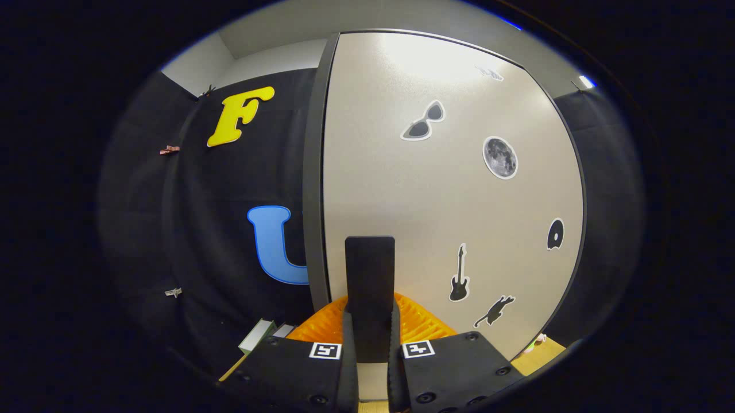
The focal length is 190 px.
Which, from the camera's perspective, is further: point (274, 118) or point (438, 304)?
point (274, 118)

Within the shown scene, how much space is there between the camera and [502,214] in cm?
15.0

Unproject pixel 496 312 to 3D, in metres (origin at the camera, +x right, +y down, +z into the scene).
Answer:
(0.144, 0.131, 0.153)

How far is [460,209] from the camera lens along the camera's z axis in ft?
0.484

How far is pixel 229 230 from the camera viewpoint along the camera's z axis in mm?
536

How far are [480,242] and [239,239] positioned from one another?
696 millimetres

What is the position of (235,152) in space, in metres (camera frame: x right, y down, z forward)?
(-0.505, -0.260, 0.522)

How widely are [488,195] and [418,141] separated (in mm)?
85

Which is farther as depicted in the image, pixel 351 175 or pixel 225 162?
pixel 225 162

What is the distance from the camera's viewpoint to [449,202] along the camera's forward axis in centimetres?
14.7

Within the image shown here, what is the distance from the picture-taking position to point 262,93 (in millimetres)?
508

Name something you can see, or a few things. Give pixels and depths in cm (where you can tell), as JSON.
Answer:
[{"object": "dark guitar", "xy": [459, 280], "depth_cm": 14.9}, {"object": "white box", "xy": [283, 330]}, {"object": "pale green box", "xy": [256, 336]}, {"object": "grey moon disc", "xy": [499, 158], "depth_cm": 14.9}]

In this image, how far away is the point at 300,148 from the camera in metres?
0.551

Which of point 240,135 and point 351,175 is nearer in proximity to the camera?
point 351,175

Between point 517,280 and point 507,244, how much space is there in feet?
0.195

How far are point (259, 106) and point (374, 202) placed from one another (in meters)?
0.746

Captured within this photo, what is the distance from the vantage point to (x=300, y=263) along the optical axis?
0.573 meters

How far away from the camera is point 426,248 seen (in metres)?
0.146
